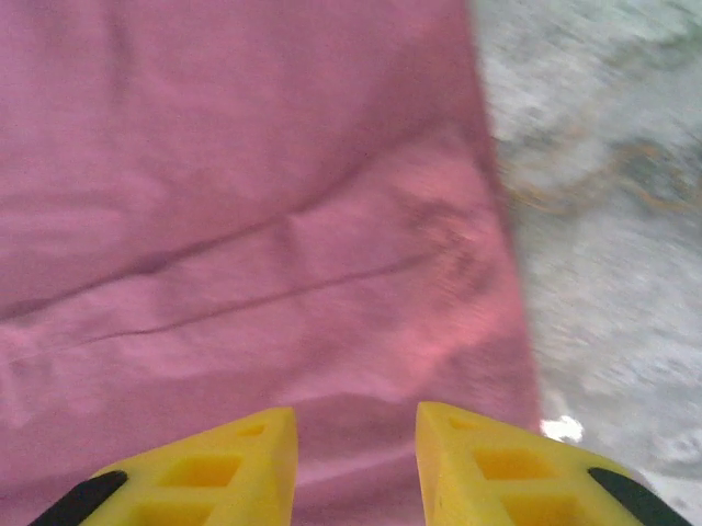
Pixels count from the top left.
> What's the z-distance of the surface at (627, 391) from the camera?
Approx. 13.6 centimeters.
> Give the depth of the surface at (456, 83) relative to the camera.
Approx. 13.2 centimeters.
> Who's closer to the camera, the surface at (672, 107) or the surface at (200, 398)?
The surface at (672, 107).
> Depth reading at the surface at (614, 443)?
Approx. 13.9 centimeters.
> Which sits in front relative to the camera, the surface at (630, 152) or the surface at (342, 509)?
The surface at (630, 152).
